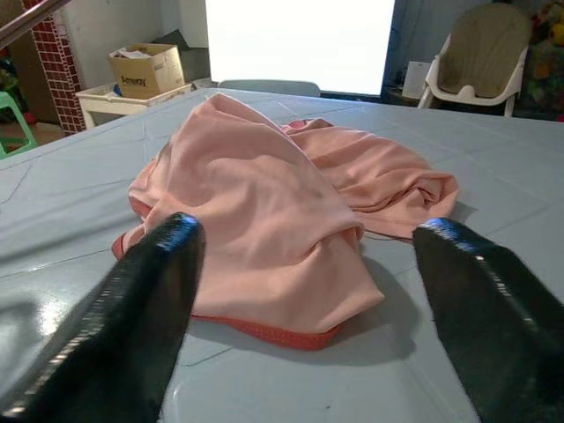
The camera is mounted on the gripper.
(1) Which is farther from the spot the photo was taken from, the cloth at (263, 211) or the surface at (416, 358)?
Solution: cloth at (263, 211)
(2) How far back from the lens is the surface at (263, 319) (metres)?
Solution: 0.175
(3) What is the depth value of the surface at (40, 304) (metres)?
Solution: 0.191
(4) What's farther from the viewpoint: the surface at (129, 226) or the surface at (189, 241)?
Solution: surface at (129, 226)
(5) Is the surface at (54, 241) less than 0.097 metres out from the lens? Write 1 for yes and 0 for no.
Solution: 0
